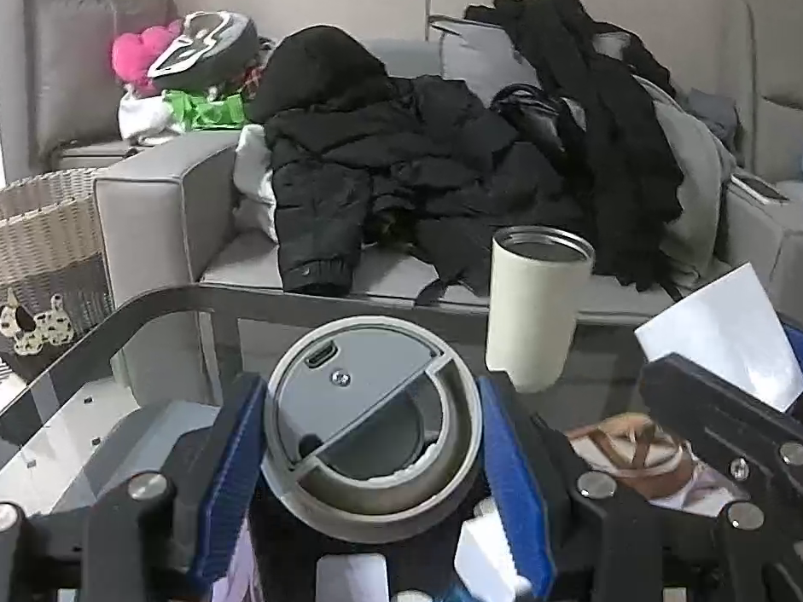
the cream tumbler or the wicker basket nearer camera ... cream tumbler
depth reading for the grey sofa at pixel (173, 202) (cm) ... 80.0
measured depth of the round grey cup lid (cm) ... 11.4
